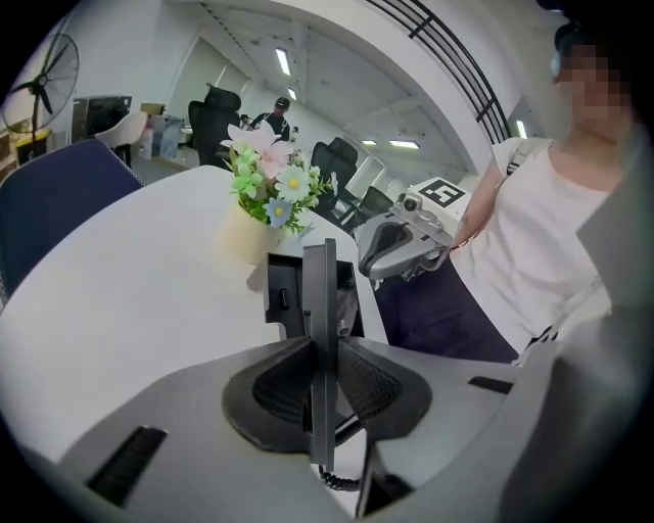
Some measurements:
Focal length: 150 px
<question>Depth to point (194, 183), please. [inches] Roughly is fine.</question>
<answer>approximately 12 inches</answer>
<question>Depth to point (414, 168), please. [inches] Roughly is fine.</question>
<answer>approximately 141 inches</answer>
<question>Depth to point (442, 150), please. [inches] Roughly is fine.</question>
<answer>approximately 89 inches</answer>
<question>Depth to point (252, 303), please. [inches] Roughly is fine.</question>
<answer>approximately 8 inches</answer>
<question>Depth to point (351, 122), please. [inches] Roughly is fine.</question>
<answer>approximately 143 inches</answer>
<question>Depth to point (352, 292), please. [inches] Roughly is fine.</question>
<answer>approximately 8 inches</answer>
